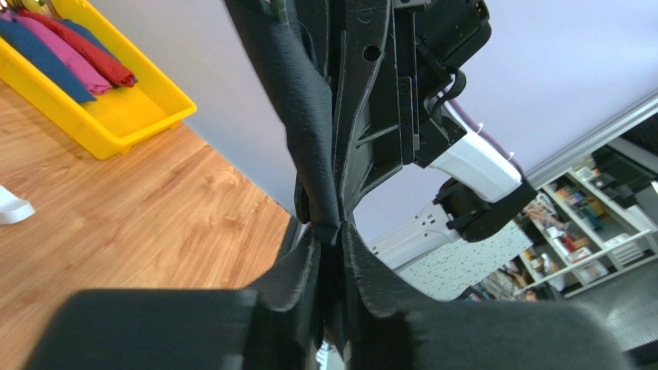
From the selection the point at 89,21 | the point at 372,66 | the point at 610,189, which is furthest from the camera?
the point at 610,189

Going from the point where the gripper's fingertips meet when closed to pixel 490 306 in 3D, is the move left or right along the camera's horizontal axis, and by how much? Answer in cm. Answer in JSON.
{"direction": "right", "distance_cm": 1.6}

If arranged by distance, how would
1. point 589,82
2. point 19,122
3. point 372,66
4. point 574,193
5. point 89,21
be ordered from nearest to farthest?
point 372,66, point 19,122, point 89,21, point 589,82, point 574,193

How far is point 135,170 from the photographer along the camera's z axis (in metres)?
0.56

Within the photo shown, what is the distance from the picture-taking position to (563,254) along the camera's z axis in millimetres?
3997

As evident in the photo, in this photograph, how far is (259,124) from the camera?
0.78 metres

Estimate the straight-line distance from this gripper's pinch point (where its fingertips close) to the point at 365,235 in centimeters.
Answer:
78.1

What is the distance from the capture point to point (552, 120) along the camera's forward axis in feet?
2.42

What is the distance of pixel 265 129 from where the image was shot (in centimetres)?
78.1

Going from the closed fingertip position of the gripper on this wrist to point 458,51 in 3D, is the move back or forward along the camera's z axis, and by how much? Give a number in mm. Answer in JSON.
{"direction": "forward", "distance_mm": 109}

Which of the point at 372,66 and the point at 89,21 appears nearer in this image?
the point at 372,66

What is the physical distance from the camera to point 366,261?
0.10 m

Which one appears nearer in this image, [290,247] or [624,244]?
[290,247]

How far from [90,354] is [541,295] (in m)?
4.79

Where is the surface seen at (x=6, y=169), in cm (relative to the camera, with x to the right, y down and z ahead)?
(-41.2, -2.4, 41.7)

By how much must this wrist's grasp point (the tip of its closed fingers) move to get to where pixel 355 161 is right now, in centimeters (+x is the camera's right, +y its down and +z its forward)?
(1.1, -3.1, 0.8)

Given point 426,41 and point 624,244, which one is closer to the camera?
point 426,41

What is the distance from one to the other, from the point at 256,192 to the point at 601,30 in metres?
0.79

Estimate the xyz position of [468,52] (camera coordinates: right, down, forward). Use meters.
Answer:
(0.107, -0.108, 0.264)

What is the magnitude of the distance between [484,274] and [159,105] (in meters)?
2.65

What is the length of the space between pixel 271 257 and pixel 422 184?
0.41 m

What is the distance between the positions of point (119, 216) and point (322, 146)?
0.50m

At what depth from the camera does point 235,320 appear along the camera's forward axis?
3.9cm

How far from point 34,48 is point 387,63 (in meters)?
0.64

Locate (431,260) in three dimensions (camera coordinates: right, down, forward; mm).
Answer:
(770, 572, 2624)

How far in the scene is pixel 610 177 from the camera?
426.2cm

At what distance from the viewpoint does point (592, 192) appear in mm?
4262
